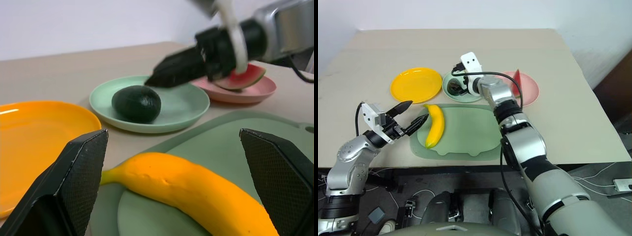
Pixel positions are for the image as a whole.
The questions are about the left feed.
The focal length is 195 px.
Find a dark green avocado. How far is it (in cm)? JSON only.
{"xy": [136, 103], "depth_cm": 25.1}
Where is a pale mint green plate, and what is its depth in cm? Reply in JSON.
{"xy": [187, 106], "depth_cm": 31.7}
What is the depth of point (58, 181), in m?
0.058
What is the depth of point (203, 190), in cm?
13.7
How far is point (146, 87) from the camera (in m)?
0.271
